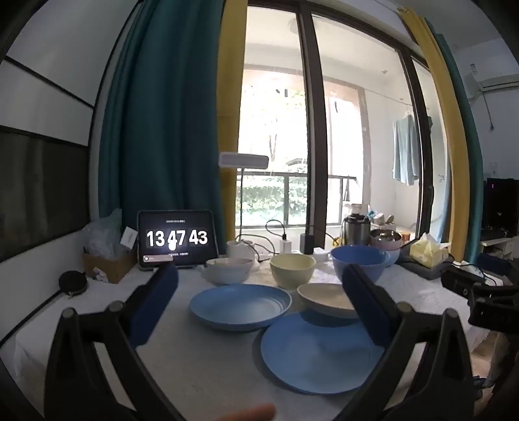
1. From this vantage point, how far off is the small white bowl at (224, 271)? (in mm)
435mm
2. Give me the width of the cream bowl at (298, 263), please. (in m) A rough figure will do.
0.10m
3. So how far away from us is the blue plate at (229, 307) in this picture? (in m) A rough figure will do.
0.37m
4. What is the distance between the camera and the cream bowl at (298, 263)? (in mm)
533mm
